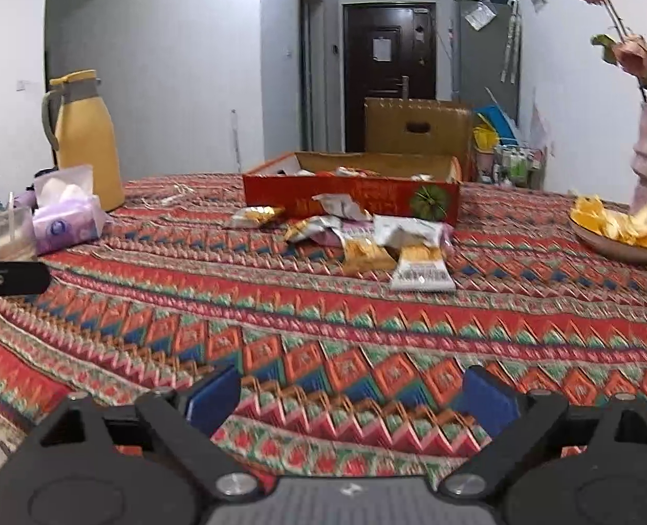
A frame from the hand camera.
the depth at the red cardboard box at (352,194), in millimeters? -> 554 mm
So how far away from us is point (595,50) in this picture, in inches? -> 41.0 in
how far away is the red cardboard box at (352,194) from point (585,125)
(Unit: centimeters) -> 130.3 cm
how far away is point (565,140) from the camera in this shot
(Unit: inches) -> 59.2 in
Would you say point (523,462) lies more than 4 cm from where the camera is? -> yes
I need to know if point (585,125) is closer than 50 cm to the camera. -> no
